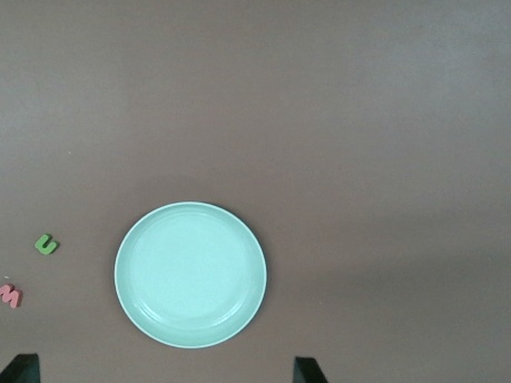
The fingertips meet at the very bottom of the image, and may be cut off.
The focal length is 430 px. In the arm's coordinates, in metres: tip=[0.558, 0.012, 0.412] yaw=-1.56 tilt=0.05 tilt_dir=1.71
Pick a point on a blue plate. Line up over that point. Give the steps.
Blue plate: pixel (189, 266)
Where the gripper would land: (201, 217)
Gap right in the image ≈ -0.017 m
Gap up in the image ≈ -0.067 m
Image right, in the arm's axes = (cos(yaw), sin(yaw)) = (cos(-1.56), sin(-1.56)) = (0.011, -1.000)
Image up, in the arm's axes = (-sin(yaw), cos(yaw)) = (1.000, 0.011)
Move = gap right · image right + gap up · image up = -0.017 · (0.011, -1.000) + (-0.067) · (1.000, 0.011) = (-0.067, 0.016) m
Goal = tip + move = (0.558, 0.012) + (-0.067, 0.016) = (0.491, 0.028) m
Length of the move = √((-0.067)² + 0.016²) = 0.069 m
Lined up to begin with (within 0.02 m)? 0.069 ≥ 0.02, so no
